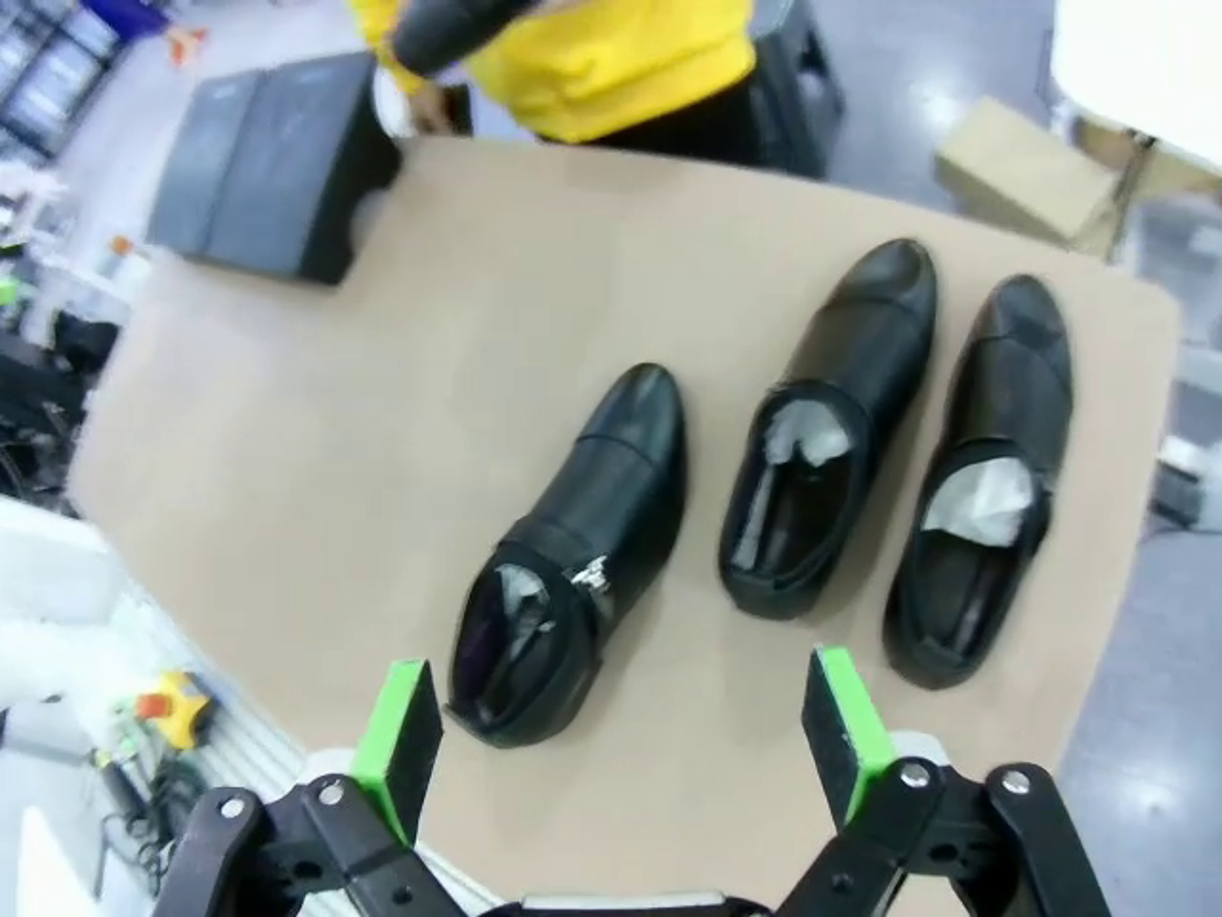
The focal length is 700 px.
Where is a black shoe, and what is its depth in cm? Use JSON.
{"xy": [579, 558], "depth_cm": 40.6}
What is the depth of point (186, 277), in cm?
80.8
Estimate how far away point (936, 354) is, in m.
0.432
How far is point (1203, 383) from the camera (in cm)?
103.5
